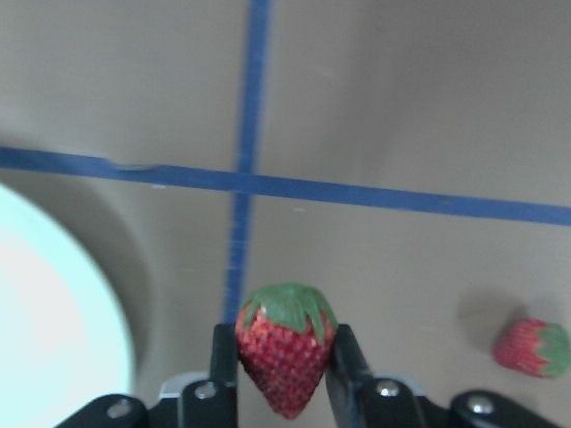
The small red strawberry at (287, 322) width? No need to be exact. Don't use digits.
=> Twenty-nine millimetres.
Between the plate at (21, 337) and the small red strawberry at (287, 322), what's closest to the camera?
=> The small red strawberry.
